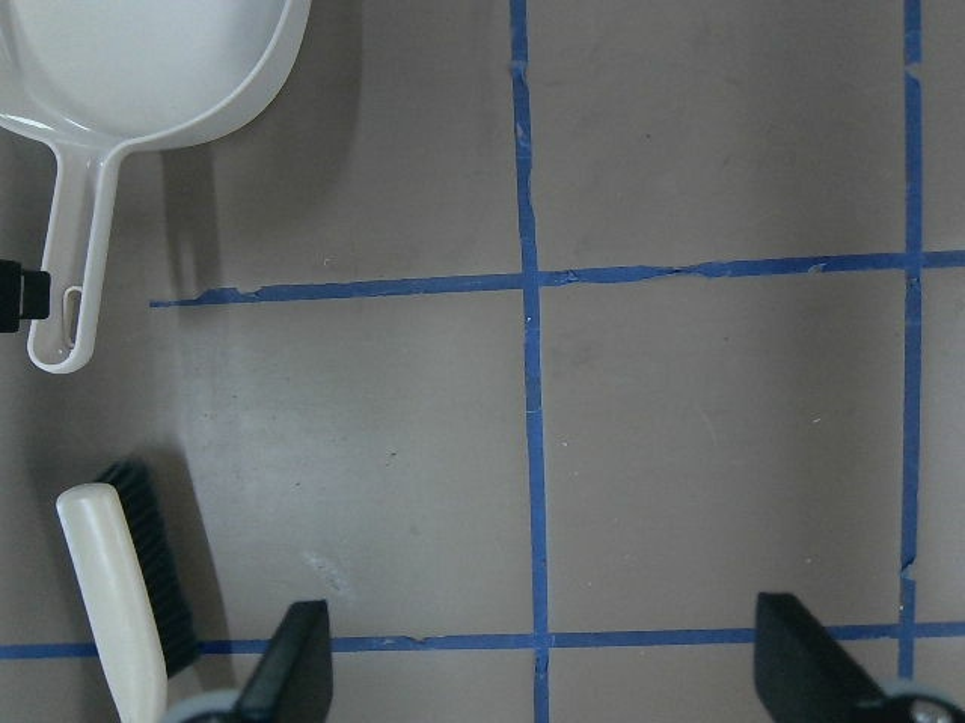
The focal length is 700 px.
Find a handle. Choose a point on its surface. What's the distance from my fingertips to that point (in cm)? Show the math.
Where the fingertips would meet: pixel (537, 613), depth: about 16.0 cm
Handle: pixel (82, 210), depth: about 39.2 cm
Forward = object depth - fingertip depth = 39.2 - 16.0 = 23.2 cm
Right of the fingertips: about -23.8 cm
Down from the fingertips: about -14.3 cm
Straight-line distance = sqrt(forward^2 + right^2 + down^2) = sqrt(23.2^2 + (-23.8)^2 + (-14.3)^2) = 36.2 cm
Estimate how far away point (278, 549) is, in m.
0.47
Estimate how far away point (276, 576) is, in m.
0.47
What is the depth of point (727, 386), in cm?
44.6
